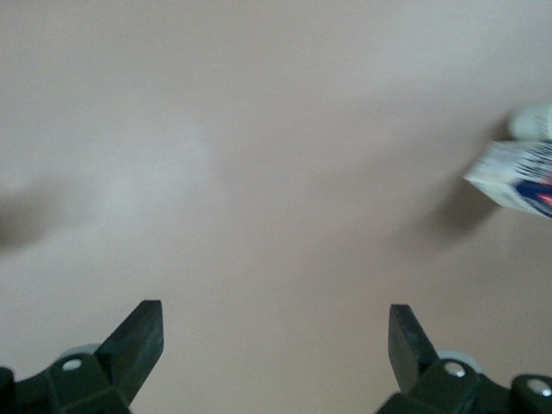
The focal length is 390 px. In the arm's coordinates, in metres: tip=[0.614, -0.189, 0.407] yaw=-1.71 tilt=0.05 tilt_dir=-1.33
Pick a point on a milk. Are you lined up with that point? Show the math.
Milk: pixel (551, 187)
Spot straight below the gripper: (281, 203)
Gap right in the image ≈ 0.309 m
Gap up in the image ≈ 0.029 m
Image right, in the arm's axes = (cos(yaw), sin(yaw)) = (cos(-1.71), sin(-1.71)) = (-0.139, -0.990)
Image up, in the arm's axes = (-sin(yaw), cos(yaw)) = (0.990, -0.139)
Move = gap right × image right + gap up × image up = 0.309 × (-0.139, -0.990) + 0.029 × (0.990, -0.139) = (-0.014, -0.310) m
Target = tip + move = (0.614, -0.189) + (-0.014, -0.310) = (0.600, -0.499) m
Length of the move = √((-0.014)² + (-0.310)²) = 0.310 m
Lined up (within 0.02 m)? 0.310 ≥ 0.02, so no
